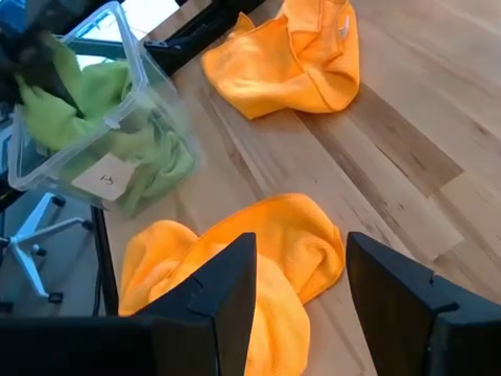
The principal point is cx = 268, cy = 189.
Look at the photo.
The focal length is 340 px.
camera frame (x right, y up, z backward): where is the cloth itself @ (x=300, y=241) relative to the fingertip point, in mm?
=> (15, -34, -231)
